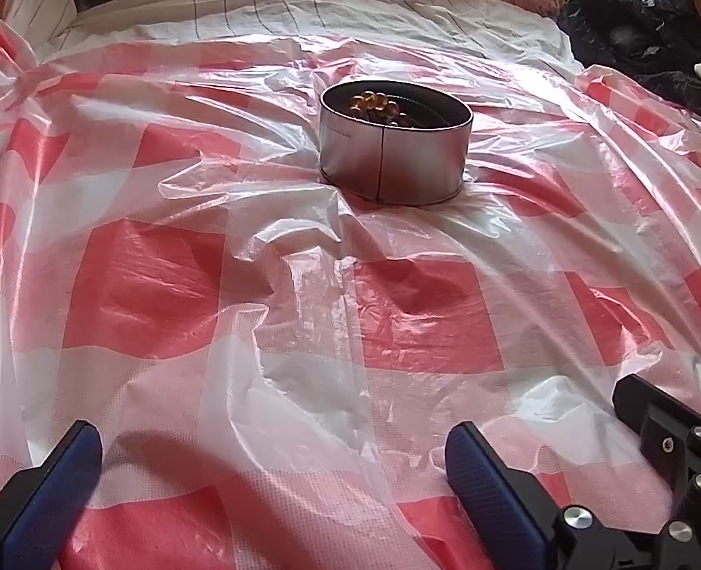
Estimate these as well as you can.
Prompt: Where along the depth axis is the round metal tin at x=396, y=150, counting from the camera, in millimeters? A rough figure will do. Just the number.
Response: 230

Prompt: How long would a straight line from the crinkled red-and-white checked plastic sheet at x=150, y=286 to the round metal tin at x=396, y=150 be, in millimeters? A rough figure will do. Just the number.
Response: 151

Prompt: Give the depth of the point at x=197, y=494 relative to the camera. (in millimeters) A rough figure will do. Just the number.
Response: 92

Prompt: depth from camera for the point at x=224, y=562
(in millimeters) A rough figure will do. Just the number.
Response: 79

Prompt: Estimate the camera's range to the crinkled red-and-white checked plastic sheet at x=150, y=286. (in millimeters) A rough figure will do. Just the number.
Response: 145

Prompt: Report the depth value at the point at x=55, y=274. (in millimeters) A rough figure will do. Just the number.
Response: 134

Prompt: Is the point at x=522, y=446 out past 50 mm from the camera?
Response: Yep.

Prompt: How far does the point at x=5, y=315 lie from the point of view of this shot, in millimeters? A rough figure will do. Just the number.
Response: 113

